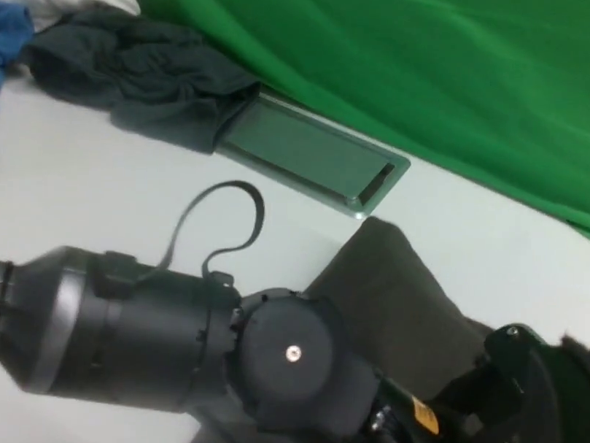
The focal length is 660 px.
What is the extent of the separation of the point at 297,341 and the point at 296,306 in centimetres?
1.5

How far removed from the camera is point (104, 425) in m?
0.49

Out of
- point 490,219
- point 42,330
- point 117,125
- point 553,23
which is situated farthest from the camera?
point 117,125

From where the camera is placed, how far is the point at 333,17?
69.6 cm

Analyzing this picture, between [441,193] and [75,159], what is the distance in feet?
1.25

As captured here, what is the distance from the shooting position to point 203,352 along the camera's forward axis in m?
0.28

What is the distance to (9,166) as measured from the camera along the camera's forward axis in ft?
2.26

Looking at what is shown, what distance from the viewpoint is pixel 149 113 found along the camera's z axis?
718mm

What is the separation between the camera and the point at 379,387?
0.31 meters

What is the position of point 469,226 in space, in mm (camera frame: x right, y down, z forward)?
(173, 5, 647)

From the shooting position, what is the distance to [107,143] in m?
0.72

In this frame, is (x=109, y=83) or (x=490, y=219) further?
(x=109, y=83)

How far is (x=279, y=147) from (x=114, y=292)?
47.2 centimetres

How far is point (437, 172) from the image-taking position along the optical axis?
70.6 cm

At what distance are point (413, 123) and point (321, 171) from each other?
11.5cm

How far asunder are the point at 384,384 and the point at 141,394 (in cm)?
11.3

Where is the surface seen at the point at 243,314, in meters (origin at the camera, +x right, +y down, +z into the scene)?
(-0.022, 0.040, 0.289)

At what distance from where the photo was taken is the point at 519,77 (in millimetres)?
611

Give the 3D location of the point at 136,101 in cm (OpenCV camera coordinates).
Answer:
(-17.3, -13.2, 73.8)

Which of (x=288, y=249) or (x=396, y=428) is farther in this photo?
(x=288, y=249)

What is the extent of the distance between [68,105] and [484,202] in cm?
47.5

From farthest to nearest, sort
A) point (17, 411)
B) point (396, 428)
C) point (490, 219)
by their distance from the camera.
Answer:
point (490, 219) > point (17, 411) > point (396, 428)

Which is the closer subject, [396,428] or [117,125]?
[396,428]
